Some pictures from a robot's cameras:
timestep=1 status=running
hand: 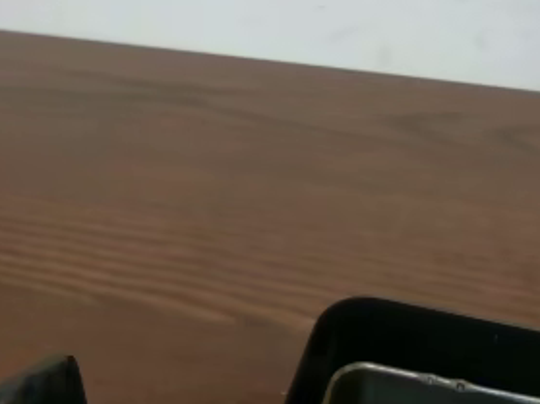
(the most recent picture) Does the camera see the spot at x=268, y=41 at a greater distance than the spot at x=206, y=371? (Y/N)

Y.

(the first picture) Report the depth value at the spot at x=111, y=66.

0.617m.

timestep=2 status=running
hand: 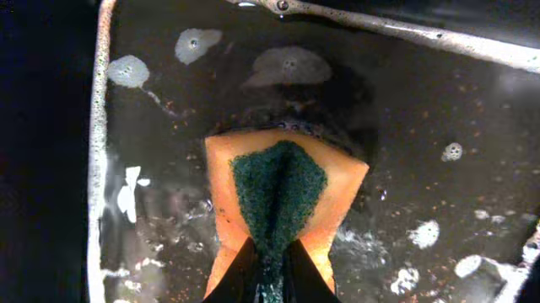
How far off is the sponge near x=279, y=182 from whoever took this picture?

0.083m.

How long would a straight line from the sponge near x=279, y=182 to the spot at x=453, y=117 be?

0.064m.

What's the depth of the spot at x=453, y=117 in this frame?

0.093m.

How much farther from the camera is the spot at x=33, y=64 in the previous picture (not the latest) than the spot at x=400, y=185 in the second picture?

0.522m.

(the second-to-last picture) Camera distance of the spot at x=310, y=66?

0.605m.

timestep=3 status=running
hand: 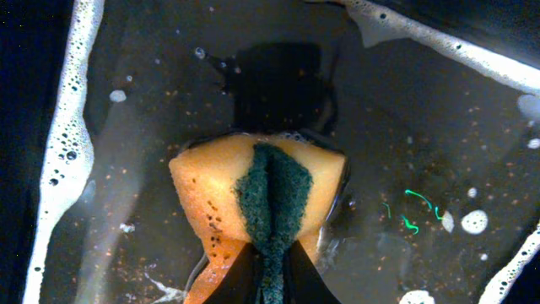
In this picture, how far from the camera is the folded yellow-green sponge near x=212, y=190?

0.082m.

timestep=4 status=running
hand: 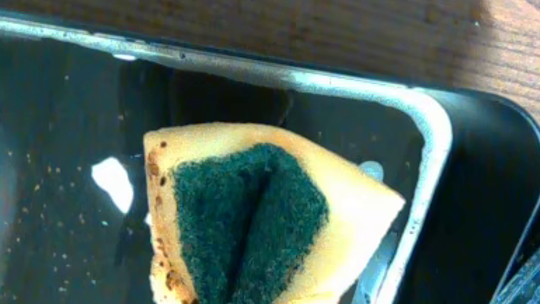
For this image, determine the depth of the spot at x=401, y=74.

0.151m.

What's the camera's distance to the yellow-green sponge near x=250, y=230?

0.091m.

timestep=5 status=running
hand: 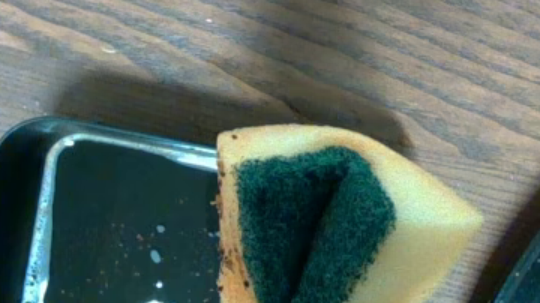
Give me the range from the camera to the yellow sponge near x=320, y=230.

0.091m.

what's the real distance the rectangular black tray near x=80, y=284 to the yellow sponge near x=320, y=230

0.191m.

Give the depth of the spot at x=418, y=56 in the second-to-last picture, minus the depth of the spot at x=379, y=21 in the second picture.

0.062m.

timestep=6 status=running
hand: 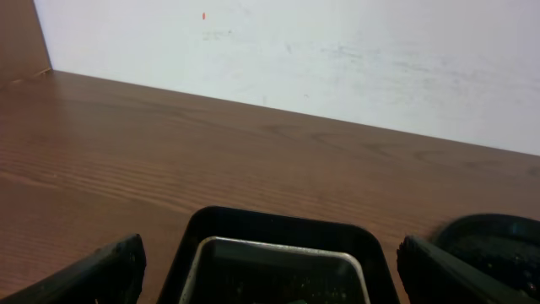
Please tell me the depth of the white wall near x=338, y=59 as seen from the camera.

0.538m.

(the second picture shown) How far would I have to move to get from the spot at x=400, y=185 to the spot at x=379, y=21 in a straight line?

0.057m.

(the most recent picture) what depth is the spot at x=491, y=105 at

0.550m.

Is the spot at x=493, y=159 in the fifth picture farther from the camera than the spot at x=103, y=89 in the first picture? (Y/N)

N.

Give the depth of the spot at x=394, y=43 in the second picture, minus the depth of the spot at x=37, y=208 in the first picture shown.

-0.342m.

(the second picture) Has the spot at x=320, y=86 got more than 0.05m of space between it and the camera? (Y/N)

Y.

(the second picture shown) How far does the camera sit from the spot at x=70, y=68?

0.094m.

